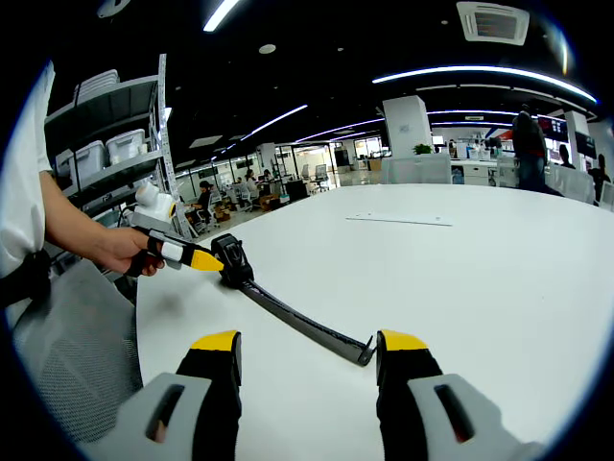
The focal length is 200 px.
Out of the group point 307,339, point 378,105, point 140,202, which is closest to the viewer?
point 307,339

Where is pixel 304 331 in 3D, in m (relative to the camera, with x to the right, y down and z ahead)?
(-0.007, 0.105, 0.206)

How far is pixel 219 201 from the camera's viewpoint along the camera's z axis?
4857 millimetres

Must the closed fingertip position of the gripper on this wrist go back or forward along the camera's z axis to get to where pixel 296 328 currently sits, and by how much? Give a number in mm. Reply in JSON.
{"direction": "forward", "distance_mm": 87}

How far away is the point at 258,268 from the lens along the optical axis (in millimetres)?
383

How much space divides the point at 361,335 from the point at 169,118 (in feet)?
13.74

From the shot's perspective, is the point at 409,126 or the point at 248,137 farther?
the point at 248,137

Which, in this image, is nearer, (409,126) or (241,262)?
(241,262)

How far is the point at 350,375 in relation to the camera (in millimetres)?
144

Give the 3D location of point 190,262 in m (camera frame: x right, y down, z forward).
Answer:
(-0.178, 0.038, 0.260)

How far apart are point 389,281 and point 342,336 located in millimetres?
119

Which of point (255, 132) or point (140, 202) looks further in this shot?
point (255, 132)

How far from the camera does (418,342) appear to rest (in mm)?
81

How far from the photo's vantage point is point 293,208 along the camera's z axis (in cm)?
86.4

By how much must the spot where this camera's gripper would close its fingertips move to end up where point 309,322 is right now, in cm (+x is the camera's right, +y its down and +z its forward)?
(-0.6, 2.8, 7.4)

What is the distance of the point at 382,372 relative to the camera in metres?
0.07

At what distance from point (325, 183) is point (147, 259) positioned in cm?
485.2

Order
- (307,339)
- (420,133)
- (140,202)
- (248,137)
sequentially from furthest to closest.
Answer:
(248,137), (420,133), (140,202), (307,339)

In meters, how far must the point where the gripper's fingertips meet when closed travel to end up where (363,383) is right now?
0.07

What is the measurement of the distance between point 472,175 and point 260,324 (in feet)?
10.45

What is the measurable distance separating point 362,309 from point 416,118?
549.4 cm

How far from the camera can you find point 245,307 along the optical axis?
0.27 m

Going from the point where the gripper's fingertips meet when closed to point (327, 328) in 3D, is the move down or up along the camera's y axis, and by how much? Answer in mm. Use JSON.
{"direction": "down", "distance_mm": 31}

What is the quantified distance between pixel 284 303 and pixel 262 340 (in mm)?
63

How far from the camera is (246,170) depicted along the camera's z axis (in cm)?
519.1

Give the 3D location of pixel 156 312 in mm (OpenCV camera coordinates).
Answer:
(-285, 140, 275)

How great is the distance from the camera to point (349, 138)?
493.9 centimetres
